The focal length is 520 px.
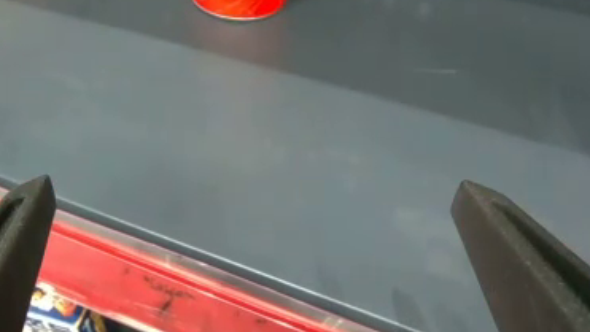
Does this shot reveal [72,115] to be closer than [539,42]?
Yes

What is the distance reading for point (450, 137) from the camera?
13.07 inches

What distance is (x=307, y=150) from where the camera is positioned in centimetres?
30.3

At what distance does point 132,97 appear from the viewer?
0.306m

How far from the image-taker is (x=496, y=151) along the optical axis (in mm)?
330

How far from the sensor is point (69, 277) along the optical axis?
0.262m

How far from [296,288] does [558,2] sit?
321 mm

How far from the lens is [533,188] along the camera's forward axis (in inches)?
12.33

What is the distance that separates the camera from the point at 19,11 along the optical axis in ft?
1.128

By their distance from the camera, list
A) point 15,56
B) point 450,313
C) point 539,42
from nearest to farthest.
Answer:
1. point 450,313
2. point 15,56
3. point 539,42

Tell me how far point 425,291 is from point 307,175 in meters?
0.085

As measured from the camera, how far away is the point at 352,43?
0.380 metres

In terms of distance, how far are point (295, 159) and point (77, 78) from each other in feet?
0.464

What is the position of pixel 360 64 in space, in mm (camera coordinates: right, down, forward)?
(42, -67, 366)

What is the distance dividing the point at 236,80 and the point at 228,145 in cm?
5.7

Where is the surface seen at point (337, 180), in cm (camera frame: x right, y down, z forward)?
(2.2, 0.8, 29.2)

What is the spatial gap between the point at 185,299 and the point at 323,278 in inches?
2.72

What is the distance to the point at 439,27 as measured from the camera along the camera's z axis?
0.410 m

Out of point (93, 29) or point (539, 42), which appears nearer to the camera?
point (93, 29)

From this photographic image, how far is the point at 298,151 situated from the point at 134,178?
0.093 m

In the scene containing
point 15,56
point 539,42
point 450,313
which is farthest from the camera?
point 539,42

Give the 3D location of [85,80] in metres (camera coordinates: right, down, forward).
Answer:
(-0.128, -0.053, 0.308)

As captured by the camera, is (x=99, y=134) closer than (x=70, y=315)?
Yes
